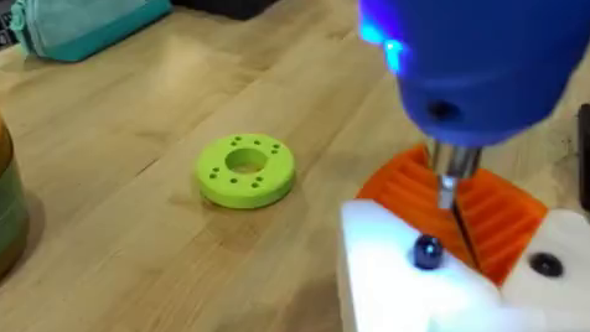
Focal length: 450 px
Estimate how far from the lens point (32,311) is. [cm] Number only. 32
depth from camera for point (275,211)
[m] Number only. 0.40
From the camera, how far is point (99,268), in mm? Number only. 349
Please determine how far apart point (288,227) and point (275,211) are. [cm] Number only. 2
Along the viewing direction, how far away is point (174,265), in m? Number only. 0.35
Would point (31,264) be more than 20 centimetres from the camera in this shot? yes
